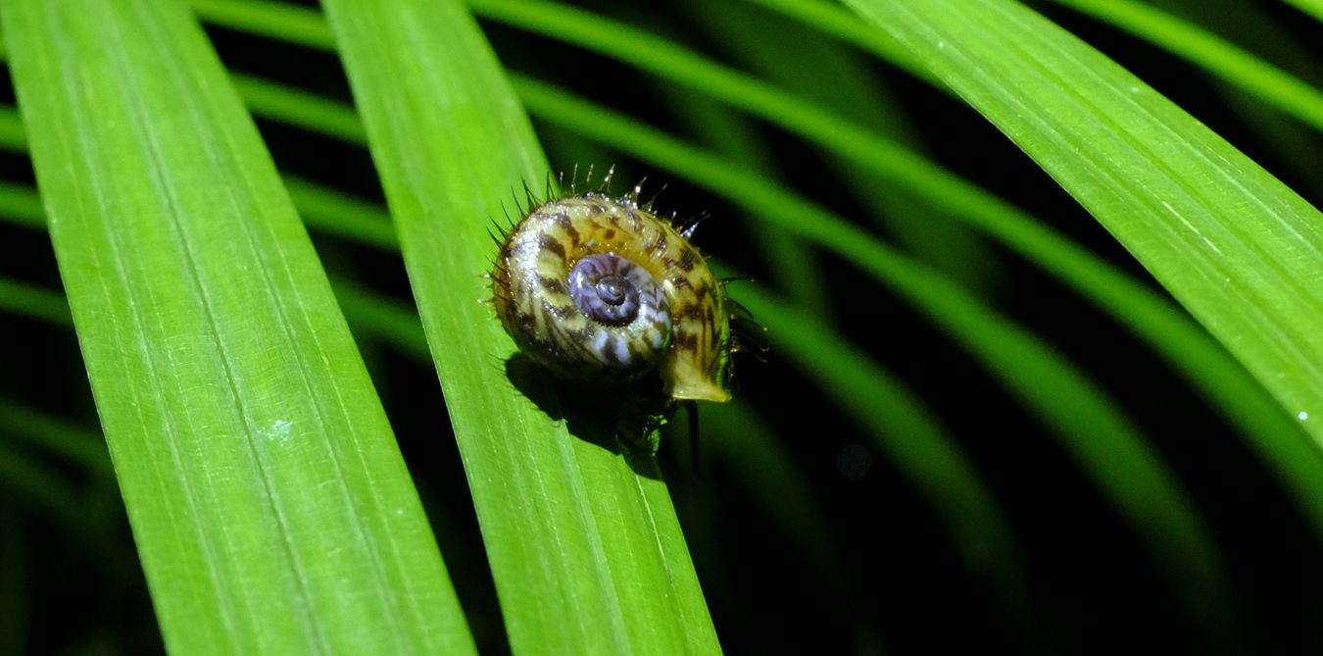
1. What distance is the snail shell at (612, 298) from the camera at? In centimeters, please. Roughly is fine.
8
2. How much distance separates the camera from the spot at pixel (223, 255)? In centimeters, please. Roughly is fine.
6
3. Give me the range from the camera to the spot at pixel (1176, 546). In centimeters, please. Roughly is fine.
10
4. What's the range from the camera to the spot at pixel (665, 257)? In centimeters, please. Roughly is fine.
8
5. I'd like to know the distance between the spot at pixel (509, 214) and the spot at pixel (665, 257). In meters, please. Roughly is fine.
0.01
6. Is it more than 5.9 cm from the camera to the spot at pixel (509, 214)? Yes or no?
yes
